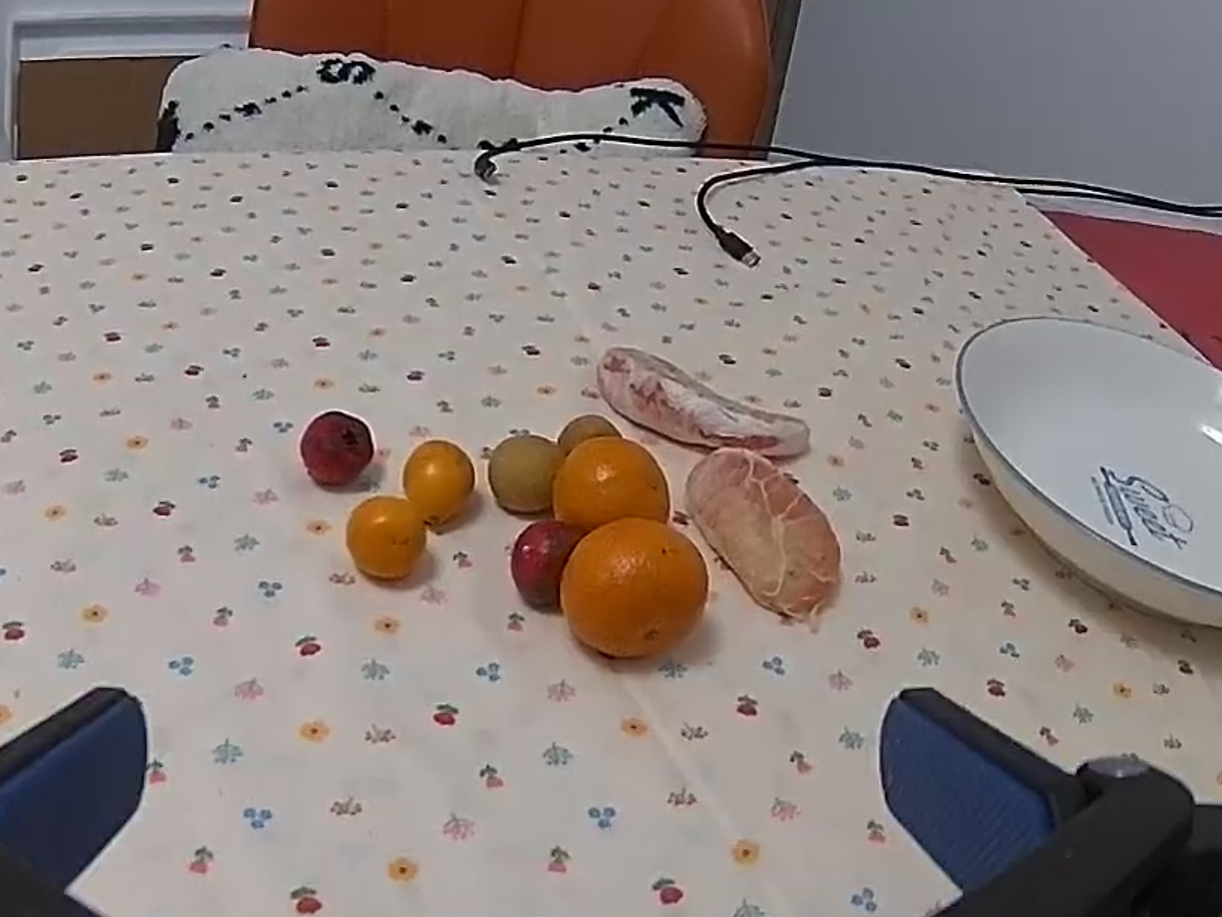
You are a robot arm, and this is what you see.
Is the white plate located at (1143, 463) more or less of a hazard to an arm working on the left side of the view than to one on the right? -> less
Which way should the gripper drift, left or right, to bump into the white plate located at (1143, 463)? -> right
